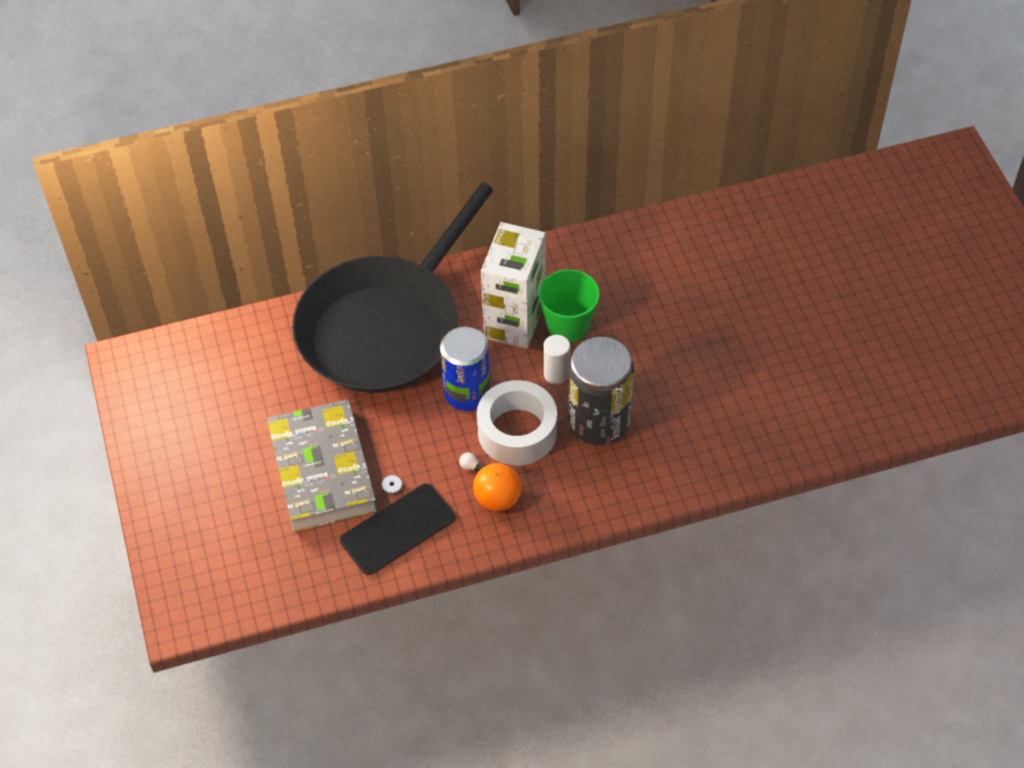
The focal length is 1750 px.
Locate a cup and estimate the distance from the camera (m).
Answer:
[568,303], 2.587 m

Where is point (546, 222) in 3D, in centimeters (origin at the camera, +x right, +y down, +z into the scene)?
(6.1, -28.7, 311.3)

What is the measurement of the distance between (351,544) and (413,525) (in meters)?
0.088

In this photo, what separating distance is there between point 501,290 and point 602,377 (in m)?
0.216

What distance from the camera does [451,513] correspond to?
2395 millimetres

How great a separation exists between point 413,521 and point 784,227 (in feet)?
2.481

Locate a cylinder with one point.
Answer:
[556, 359]

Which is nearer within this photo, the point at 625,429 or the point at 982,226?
the point at 625,429

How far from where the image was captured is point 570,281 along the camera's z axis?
2.555 m

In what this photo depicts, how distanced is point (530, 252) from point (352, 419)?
1.123ft

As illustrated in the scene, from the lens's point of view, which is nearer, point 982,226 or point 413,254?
point 982,226

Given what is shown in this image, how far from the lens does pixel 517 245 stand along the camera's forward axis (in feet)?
8.082

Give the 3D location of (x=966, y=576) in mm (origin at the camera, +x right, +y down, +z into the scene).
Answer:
(784, 332, 3022)

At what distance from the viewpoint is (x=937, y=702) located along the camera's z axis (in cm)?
289.1

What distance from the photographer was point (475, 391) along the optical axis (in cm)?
245.9

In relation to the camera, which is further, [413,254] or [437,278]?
[413,254]

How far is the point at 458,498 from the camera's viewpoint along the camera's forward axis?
2418 millimetres

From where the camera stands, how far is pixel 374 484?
2.433 metres

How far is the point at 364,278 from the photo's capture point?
2.615 meters
